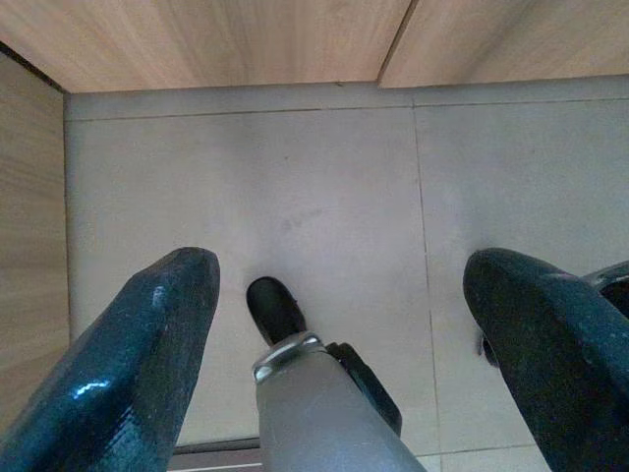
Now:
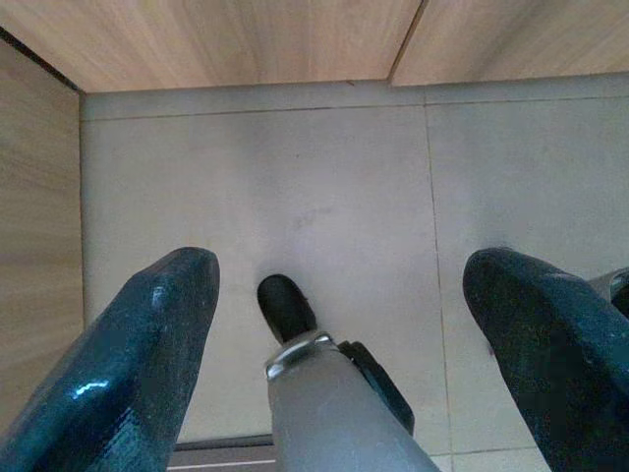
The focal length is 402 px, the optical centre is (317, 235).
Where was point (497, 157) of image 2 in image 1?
[485, 159]
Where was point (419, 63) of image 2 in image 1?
[407, 65]
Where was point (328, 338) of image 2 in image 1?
[316, 340]
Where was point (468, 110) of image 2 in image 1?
[456, 112]
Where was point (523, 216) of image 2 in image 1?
[510, 218]
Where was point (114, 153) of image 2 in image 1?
[99, 155]
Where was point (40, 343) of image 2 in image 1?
[24, 349]
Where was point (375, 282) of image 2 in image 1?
[364, 284]
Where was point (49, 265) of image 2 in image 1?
[33, 270]
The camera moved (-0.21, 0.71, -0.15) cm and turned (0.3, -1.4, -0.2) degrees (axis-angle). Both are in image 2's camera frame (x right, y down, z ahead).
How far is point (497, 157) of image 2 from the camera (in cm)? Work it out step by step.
In image 1: (485, 159)
Lens distortion: small
Corrected for the turn = (485, 159) rotated by (-0.3, 1.4, 0.2) degrees = (497, 161)
Parallax in y = 161 − 157 = 4 px, too small to triangulate
Depth ≈ 67.9 cm
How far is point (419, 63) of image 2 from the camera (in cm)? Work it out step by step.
In image 1: (407, 65)
Lens distortion: small
Corrected for the turn = (407, 65) rotated by (-0.3, 1.4, 0.2) degrees = (418, 67)
Parallax in y = 67 − 63 = 4 px, too small to triangulate
Depth ≈ 57.4 cm
